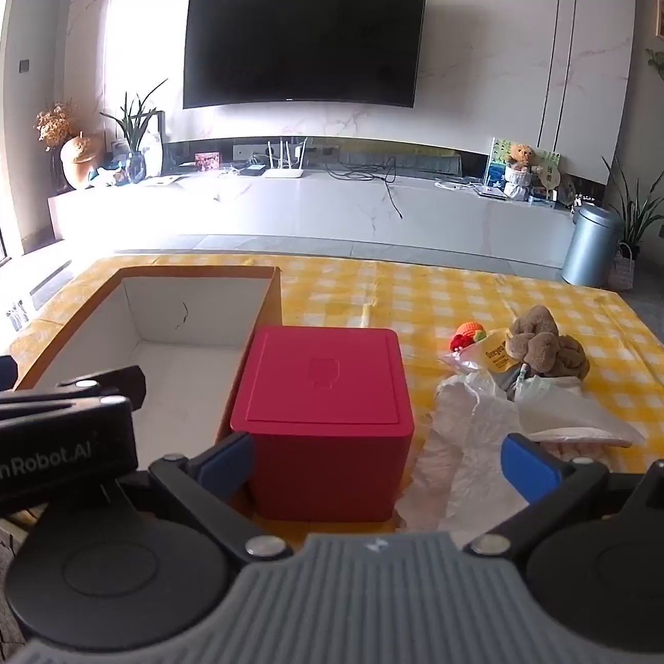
Q1. Would the brown plush toy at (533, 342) be on the right or left hand side of a person facing the camera head-on?
A1. left

Q2. With the camera turning leftward, would whatever is at the centre of the current view leave the shot earlier or later than the brown plush toy?
A2. later

